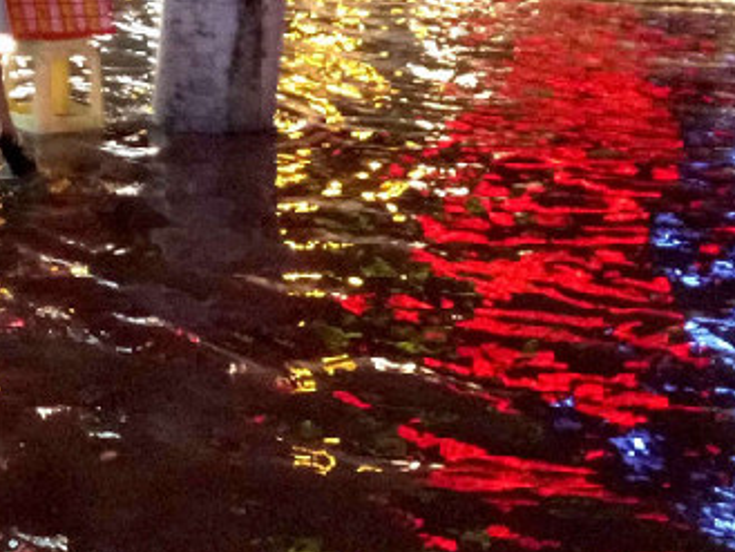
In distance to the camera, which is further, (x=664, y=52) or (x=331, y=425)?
(x=664, y=52)

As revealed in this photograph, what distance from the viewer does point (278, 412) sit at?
470 cm

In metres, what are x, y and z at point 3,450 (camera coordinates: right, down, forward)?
(-1.06, 0.51, 4.29)

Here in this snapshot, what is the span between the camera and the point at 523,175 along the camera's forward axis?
7795 millimetres

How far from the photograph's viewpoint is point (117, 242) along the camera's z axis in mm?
6350

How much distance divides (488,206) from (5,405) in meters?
3.18

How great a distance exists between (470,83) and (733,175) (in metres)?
2.52

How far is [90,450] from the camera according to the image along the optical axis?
14.2 feet

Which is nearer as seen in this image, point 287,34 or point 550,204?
point 550,204

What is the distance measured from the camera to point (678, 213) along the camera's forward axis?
23.9 ft

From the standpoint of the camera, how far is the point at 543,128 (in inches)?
351

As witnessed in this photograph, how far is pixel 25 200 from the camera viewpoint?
22.8ft

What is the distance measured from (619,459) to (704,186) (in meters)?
3.50

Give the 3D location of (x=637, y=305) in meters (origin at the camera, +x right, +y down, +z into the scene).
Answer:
(1.02, 0.11, 5.96)

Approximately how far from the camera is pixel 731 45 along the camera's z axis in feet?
40.6

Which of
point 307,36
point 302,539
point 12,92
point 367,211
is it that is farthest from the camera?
point 307,36

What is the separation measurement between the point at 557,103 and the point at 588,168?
1722mm

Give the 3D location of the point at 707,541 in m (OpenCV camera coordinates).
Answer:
(0.88, 0.70, 4.12)

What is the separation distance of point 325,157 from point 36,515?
4.37 meters

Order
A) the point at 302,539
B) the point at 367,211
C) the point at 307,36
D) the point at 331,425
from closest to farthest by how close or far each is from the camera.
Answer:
the point at 302,539
the point at 331,425
the point at 367,211
the point at 307,36

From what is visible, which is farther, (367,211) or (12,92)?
(12,92)

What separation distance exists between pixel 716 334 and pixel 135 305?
83.7 inches

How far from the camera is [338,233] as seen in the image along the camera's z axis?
6.67 meters
